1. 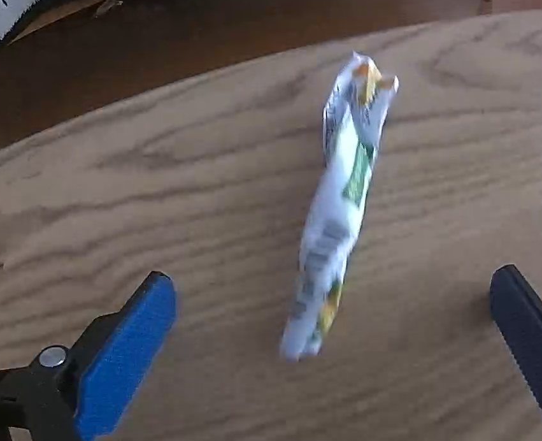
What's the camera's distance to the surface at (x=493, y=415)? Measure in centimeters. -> About 9.3 cm
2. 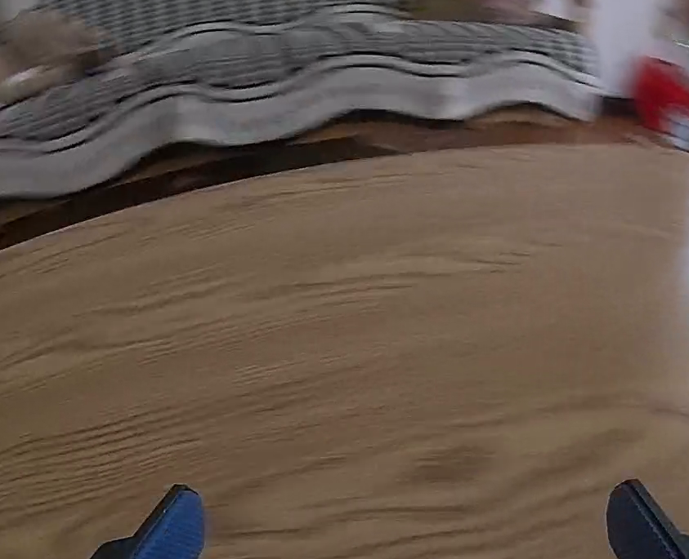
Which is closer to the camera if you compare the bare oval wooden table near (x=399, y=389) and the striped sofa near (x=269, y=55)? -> The bare oval wooden table
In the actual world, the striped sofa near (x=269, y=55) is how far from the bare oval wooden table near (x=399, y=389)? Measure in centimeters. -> About 93.6 cm
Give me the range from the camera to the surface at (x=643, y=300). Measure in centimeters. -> About 32.9 cm
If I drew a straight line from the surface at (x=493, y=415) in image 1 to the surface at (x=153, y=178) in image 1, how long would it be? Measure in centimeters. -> About 14.6 cm
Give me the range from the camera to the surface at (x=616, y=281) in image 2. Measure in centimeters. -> About 34.9 cm
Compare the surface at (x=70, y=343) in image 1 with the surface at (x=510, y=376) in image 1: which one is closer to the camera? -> The surface at (x=510, y=376) in image 1
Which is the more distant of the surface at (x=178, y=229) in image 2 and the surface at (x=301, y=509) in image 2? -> The surface at (x=178, y=229) in image 2
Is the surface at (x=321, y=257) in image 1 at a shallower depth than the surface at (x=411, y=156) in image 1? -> Yes
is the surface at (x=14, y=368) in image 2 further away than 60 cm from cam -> No
